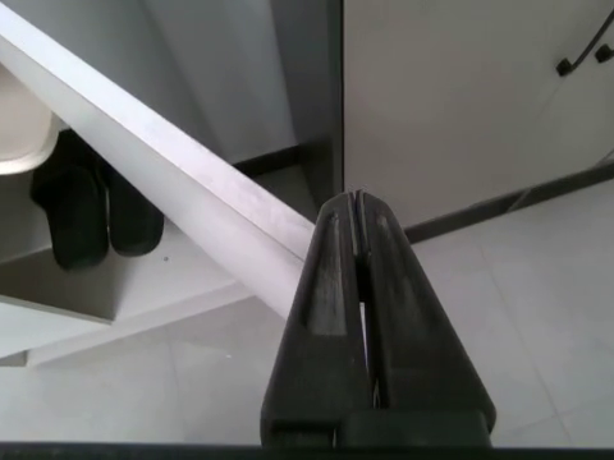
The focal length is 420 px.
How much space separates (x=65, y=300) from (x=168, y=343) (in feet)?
0.802

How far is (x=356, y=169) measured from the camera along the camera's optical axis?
21.45 inches

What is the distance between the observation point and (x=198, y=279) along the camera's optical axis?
87.5 centimetres

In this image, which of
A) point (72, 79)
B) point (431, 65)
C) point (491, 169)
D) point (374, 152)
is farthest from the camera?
point (491, 169)

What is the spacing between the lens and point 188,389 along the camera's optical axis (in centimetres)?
97.2

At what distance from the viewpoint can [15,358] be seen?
0.960 meters

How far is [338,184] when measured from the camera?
0.566 meters

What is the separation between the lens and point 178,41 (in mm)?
668

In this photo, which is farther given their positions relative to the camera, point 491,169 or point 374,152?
point 491,169

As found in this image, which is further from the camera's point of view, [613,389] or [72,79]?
[613,389]

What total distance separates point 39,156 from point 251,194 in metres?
0.358

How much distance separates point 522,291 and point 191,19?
89.9 cm

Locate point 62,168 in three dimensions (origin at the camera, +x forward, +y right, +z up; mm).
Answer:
(650, -372, 95)

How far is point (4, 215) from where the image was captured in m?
0.670

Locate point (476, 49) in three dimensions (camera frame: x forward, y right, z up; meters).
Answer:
(0.395, 0.164, 0.175)

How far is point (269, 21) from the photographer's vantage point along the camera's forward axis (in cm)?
68.6

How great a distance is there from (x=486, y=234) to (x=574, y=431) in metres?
0.474

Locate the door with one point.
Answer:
(149, 155)
